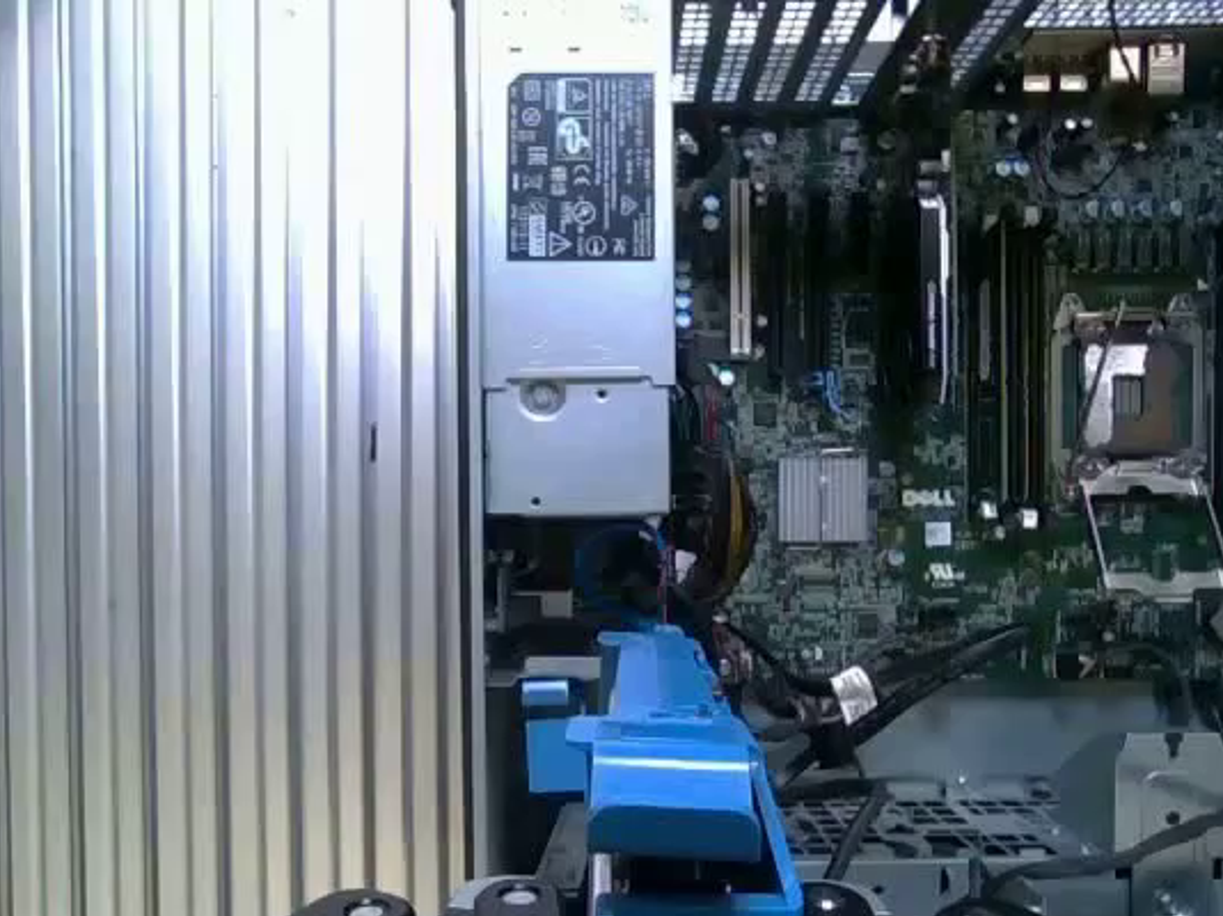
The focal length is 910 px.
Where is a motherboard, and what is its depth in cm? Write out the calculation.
Location: (933, 502)
Edge pixels: (992, 113), (999, 676)
Size in the image = √((999 - 992)² + (676 - 113)²) = 563 px
True size ≈ 27.6 cm
Depth = focal length · true size / size in the image = 910 · 27.6 / 563 = 44.6 cm
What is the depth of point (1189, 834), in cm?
34.0
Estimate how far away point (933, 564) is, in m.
0.451
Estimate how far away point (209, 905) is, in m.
0.480
